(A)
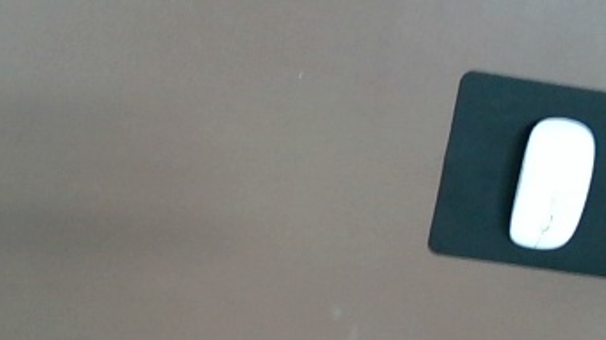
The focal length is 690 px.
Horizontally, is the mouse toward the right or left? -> right
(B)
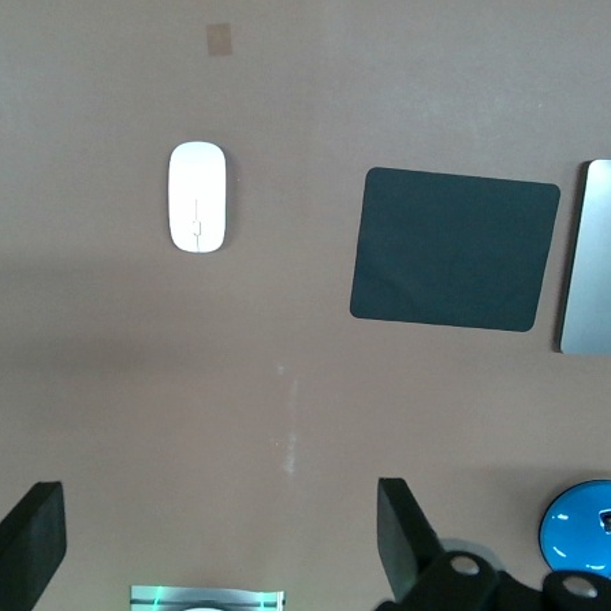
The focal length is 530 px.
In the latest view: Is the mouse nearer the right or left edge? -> left
